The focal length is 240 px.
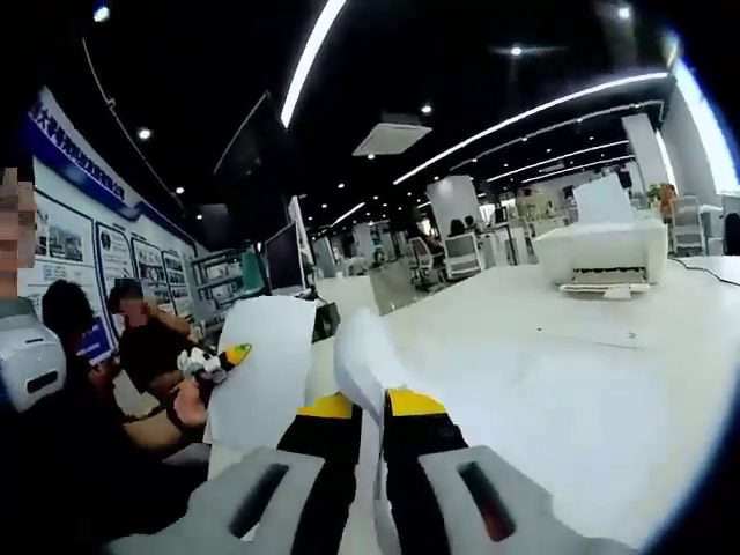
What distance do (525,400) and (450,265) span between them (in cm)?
300.9

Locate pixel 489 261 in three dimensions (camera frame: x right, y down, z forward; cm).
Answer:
(171.8, -27.0, 321.4)

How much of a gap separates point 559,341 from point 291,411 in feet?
1.445

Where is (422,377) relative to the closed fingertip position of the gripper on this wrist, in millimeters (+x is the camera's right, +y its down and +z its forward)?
(75, 104, 245)

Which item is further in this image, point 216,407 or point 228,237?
point 228,237

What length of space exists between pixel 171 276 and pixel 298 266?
3.429 metres

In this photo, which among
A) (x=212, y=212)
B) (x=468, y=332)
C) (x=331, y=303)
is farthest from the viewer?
(x=331, y=303)

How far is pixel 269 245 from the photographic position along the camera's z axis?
1009 millimetres

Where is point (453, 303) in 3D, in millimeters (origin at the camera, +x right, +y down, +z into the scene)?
(255, 70, 715)

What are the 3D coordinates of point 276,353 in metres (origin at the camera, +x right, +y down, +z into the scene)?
(-0.156, 0.121, 0.374)

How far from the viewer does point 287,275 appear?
0.891m

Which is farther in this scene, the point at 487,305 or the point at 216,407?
the point at 487,305

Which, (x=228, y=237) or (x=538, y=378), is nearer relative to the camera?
(x=538, y=378)

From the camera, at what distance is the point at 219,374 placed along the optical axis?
0.348 m

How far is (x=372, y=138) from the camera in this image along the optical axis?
2.928 m

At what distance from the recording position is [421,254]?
3829 mm

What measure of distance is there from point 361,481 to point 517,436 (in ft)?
0.557

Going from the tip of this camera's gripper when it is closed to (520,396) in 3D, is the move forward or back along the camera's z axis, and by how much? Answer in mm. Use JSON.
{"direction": "forward", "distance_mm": 113}

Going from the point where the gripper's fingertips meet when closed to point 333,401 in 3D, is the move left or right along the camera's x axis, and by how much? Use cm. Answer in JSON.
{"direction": "left", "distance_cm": 2.7}

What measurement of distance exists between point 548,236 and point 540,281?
0.179m

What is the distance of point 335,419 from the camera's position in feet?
0.264

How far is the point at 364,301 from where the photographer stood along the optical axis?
2299 mm

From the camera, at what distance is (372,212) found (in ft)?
17.606

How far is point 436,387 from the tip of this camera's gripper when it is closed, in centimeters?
24.5

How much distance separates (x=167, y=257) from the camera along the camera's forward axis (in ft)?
8.984

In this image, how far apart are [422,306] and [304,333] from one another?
473mm

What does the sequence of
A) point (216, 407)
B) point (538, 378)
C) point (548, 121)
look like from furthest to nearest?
point (548, 121) → point (216, 407) → point (538, 378)
